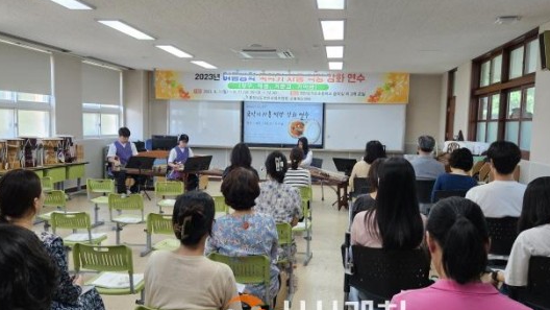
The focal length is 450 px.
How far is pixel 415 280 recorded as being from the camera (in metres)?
2.23

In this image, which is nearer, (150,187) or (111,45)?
(111,45)

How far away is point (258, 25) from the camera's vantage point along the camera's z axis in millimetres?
5956

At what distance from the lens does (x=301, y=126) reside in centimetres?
1116

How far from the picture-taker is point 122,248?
2.75 m

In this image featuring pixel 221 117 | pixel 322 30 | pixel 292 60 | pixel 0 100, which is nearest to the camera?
pixel 322 30

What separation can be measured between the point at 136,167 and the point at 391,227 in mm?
6477

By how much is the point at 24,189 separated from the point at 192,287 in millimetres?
938

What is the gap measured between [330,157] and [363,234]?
29.2 feet

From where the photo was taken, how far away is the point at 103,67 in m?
10.5

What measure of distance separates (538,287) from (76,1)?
4.92m

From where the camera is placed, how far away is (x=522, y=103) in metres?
6.41

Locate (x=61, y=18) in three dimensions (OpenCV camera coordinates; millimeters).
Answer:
(-2694, -1723, 5743)

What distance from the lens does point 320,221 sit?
689cm

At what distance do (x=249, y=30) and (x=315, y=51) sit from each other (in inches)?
74.5

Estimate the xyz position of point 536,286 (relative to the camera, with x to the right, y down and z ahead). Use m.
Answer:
(1.22, 0.61, 2.08)

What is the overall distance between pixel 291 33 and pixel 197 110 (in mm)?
5540

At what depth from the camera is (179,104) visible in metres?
11.5

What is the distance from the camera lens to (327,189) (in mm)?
10368

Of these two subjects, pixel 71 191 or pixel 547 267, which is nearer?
pixel 547 267

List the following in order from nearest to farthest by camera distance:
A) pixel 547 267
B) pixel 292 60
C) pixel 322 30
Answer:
pixel 547 267 < pixel 322 30 < pixel 292 60

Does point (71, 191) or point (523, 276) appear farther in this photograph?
point (71, 191)

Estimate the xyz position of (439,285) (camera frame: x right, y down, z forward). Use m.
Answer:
(0.46, 0.37, 1.26)
